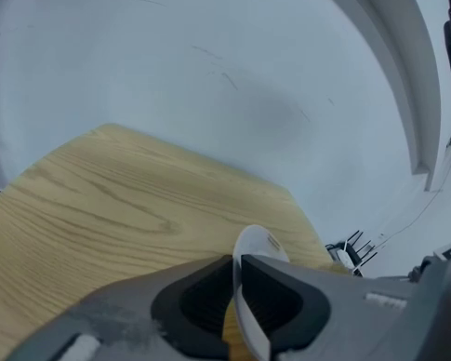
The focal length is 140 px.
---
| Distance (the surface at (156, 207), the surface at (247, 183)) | 23.8 cm |
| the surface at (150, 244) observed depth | 13.5 cm |
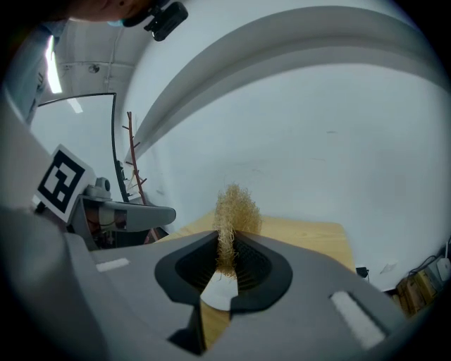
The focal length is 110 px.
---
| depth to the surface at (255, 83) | 33.6 cm |
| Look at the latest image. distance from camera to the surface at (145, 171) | 133.8 cm |
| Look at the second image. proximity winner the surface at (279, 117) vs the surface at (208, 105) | the surface at (279, 117) |
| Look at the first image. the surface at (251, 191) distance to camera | 33.3 cm |
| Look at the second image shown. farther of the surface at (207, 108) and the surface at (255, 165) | the surface at (207, 108) |
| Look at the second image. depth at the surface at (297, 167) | 33.5 cm |
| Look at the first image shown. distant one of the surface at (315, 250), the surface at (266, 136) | the surface at (266, 136) |
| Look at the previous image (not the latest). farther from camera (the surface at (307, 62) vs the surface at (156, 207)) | the surface at (307, 62) |
